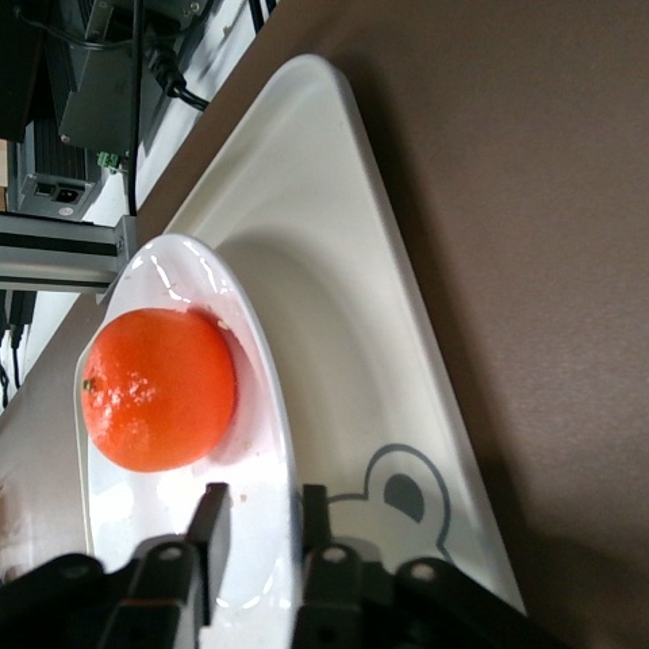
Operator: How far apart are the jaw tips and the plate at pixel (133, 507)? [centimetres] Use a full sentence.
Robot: The Euclidean distance from the gripper fingertips to the plate at pixel (133, 507) is 18.4 cm.
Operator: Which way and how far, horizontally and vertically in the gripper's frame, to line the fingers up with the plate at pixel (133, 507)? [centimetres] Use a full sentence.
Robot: To center the plate at pixel (133, 507) on the tool axis, the gripper moves 9.0 cm left and 6.7 cm down.
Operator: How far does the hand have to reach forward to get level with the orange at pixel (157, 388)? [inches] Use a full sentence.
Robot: To be level with the orange at pixel (157, 388), the gripper must still advance 1.9 in.
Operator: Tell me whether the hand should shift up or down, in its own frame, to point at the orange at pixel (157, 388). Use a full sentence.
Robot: In the tool frame, the vertical direction toward the orange at pixel (157, 388) is up.
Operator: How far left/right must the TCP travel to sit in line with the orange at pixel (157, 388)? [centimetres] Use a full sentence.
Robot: The arm's lateral step to align the jaws with the orange at pixel (157, 388) is 4.6 cm left.
